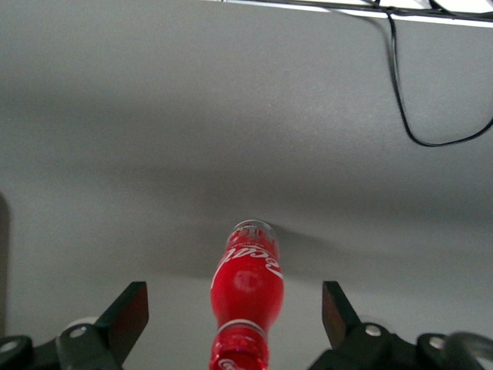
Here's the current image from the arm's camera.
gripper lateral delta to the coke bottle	right 9mm
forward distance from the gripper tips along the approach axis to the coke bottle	24mm
